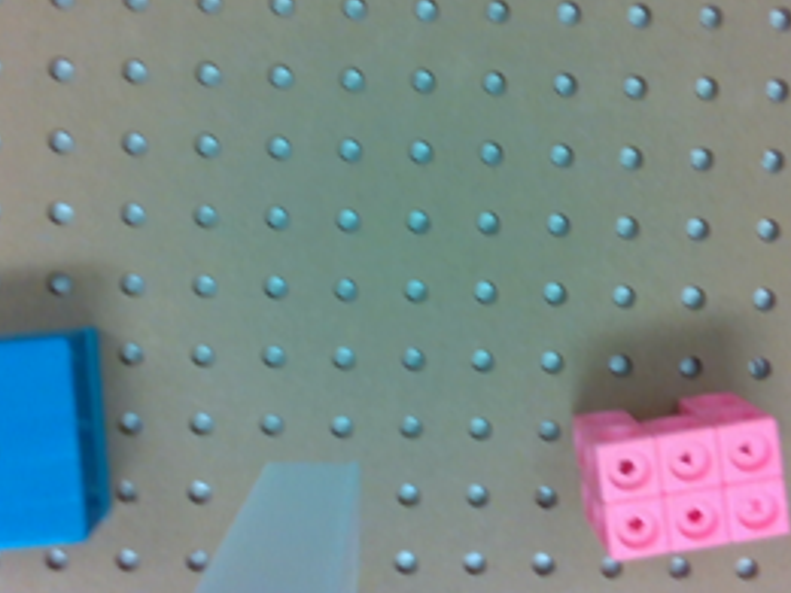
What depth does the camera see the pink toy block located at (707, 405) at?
330 millimetres.
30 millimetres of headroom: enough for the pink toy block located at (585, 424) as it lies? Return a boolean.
True
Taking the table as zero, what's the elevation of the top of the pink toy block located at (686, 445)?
40 millimetres.
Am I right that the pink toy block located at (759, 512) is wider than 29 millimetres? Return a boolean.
False
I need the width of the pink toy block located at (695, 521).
19 millimetres.
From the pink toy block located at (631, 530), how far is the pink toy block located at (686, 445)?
34 millimetres.
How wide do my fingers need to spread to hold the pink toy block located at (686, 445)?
19 millimetres.
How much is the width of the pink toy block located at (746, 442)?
19 millimetres.
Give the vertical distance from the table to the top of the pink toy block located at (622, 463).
39 millimetres.
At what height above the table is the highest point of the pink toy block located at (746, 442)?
40 millimetres.
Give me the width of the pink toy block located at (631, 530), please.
20 millimetres.
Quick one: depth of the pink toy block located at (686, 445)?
305 millimetres.
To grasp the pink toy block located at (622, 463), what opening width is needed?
23 millimetres.
